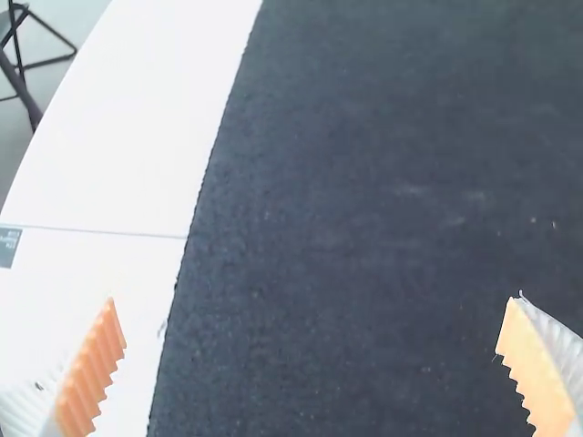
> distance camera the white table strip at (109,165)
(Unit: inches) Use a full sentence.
Seen from the camera, the white table strip at (109,165) lies at a depth of 19.3 inches.
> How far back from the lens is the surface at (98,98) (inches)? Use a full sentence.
The camera sees the surface at (98,98) at a depth of 21.5 inches.
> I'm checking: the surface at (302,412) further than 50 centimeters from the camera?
No
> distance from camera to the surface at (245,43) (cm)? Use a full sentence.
The surface at (245,43) lies at roughly 55.3 centimeters from the camera.
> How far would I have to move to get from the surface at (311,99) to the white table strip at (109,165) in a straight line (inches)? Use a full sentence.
The distance from the surface at (311,99) to the white table strip at (109,165) is 8.7 inches.
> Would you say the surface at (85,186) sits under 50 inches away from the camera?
Yes
